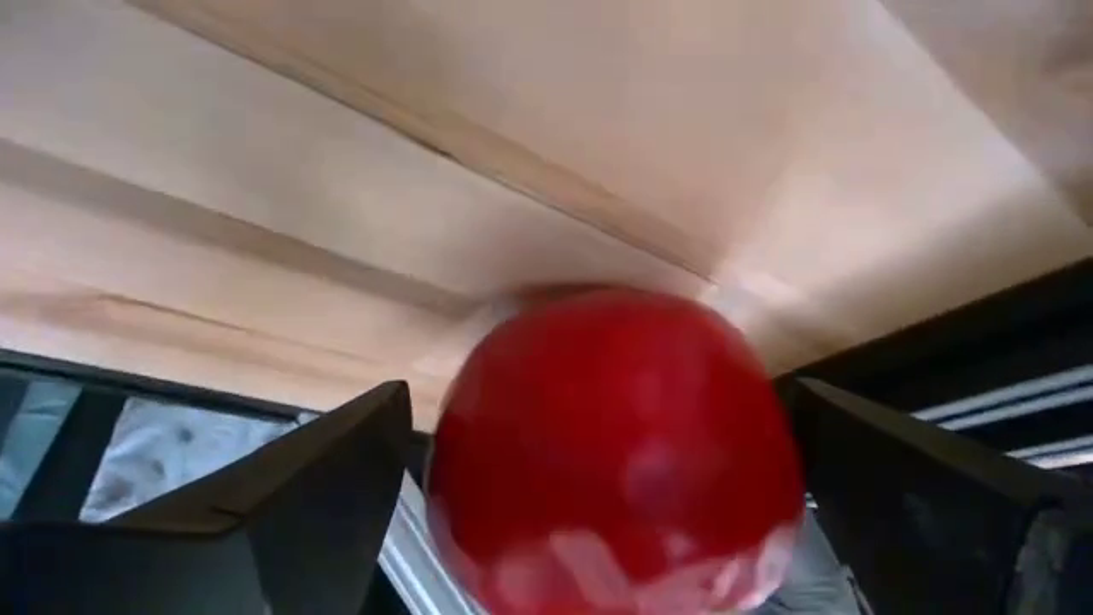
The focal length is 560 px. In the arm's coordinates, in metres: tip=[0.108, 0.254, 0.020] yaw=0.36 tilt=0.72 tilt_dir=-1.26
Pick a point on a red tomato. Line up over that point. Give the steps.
Red tomato: at (617, 489)
Spot straight below the gripper: (612, 299)
Gap right in the picture ≈ 0.000 m
Gap up in the picture ≈ 0.022 m (measured in the arm's xy plane; from this camera angle, the point appears below the landing spot)
Picture right, in the arm's axes = (cos(yaw), sin(yaw)) = (cos(0.36), sin(0.36)) = (0.936, 0.352)
Picture up, in the arm's axes = (-sin(yaw), cos(yaw)) = (-0.352, 0.936)
Move = gap right * picture right + gap up * picture up = 0.000 * (0.936, 0.352) + 0.022 * (-0.352, 0.936) = (-0.008, 0.021) m
Goal = tip + move = (0.108, 0.254) + (-0.008, 0.021) = (0.100, 0.275) m
Length of the move = sqrt((-0.008)^2 + 0.021^2) = 0.022 m
Already lined up (within 0.02 m)? 0.022 >= 0.02, so no
